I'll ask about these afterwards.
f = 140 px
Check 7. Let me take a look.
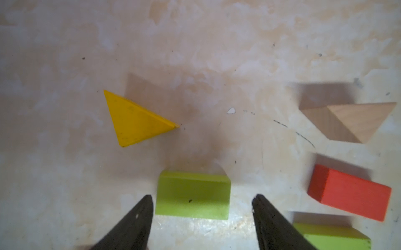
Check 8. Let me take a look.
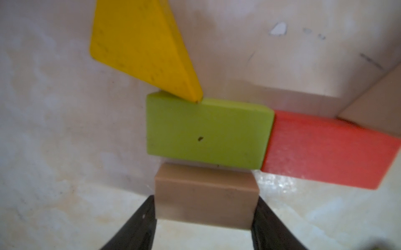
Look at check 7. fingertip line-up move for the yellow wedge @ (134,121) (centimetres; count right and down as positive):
(-4.8, -4.4)
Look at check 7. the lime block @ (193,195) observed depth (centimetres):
11.0
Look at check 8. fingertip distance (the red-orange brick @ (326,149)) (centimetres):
7.5
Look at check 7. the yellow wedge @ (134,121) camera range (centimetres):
10.0
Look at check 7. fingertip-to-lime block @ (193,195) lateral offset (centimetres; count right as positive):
-0.7
